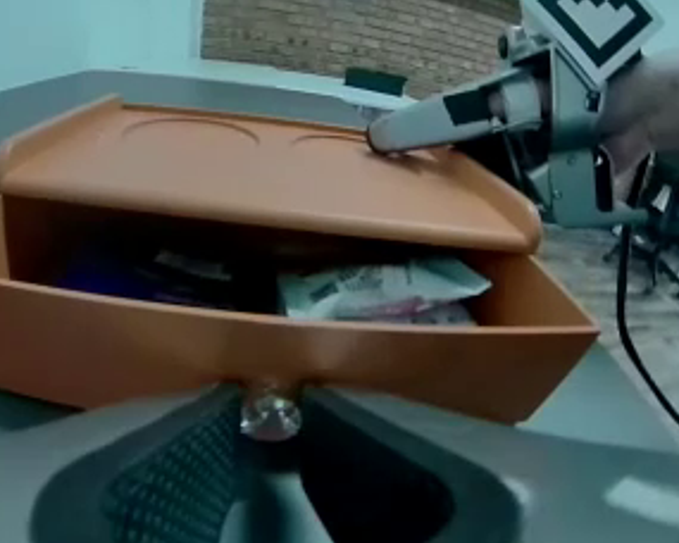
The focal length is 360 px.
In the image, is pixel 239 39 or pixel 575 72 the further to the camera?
pixel 239 39

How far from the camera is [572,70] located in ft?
0.50

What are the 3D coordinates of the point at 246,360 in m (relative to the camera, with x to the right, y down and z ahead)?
(-0.027, 0.028, 0.106)

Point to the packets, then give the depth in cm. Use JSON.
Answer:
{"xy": [384, 294], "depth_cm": 13.9}

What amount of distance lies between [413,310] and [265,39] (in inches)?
71.17

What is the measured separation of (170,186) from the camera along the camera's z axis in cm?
12.0

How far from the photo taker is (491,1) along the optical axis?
155.9 cm

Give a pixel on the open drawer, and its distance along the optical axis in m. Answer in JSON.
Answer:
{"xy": [229, 341], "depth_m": 0.103}

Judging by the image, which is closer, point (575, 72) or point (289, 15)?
point (575, 72)

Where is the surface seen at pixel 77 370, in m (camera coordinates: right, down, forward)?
(-0.086, 0.037, 0.102)

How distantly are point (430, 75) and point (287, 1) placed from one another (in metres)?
0.84

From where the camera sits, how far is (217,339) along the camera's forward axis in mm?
102

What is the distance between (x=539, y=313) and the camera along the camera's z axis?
152 millimetres

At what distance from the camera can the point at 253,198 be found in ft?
0.42

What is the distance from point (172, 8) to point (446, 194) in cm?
164.3

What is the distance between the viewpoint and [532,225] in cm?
15.5

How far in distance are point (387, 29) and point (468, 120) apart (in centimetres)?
179.6

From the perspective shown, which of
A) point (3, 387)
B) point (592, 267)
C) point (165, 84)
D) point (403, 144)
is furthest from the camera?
point (592, 267)

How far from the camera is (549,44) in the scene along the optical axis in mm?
154
